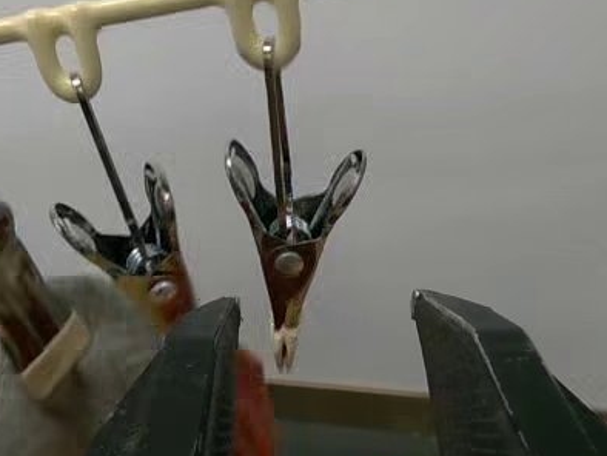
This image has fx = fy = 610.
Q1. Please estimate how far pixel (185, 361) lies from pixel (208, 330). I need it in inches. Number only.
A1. 0.3

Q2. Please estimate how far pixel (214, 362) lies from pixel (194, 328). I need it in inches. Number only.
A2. 0.4

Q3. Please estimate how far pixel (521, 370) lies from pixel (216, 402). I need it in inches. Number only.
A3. 1.5

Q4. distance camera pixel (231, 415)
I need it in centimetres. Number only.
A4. 7.9

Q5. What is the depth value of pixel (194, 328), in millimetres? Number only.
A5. 86

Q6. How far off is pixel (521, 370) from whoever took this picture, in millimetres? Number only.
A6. 74

